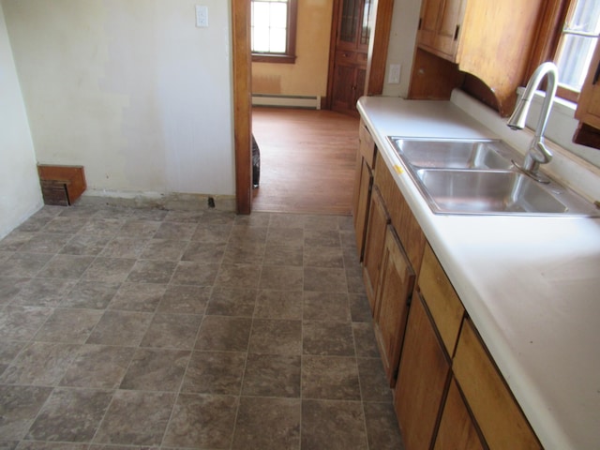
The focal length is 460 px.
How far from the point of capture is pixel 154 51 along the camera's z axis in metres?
3.00

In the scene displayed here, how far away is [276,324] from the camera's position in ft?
7.43

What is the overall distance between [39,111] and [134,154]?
680 mm

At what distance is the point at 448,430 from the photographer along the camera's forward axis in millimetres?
1152

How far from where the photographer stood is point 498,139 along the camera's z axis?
2143 mm

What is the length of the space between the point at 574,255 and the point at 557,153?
70cm

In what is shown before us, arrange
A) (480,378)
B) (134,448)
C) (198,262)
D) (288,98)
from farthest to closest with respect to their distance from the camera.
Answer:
(288,98) > (198,262) > (134,448) > (480,378)

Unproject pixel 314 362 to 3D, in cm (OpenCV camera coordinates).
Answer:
(7, 62, 204)

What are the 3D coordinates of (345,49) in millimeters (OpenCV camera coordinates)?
(619, -2395, 6215)

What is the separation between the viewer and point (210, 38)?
2.97 meters

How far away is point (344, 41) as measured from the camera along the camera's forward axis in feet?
20.4

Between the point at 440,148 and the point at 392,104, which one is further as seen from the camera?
the point at 392,104

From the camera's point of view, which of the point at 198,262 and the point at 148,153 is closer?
the point at 198,262

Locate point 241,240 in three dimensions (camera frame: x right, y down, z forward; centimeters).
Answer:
(-39, 10, 305)

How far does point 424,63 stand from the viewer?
2.88 meters

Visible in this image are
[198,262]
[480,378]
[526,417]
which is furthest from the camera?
[198,262]

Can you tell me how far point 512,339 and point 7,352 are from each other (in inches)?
81.0

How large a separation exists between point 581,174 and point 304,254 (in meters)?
1.67

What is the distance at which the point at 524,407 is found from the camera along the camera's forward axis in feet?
2.55

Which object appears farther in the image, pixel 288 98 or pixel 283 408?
pixel 288 98

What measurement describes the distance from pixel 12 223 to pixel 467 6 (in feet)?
9.79

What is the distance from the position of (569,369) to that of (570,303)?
0.23 m

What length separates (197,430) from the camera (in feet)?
5.56
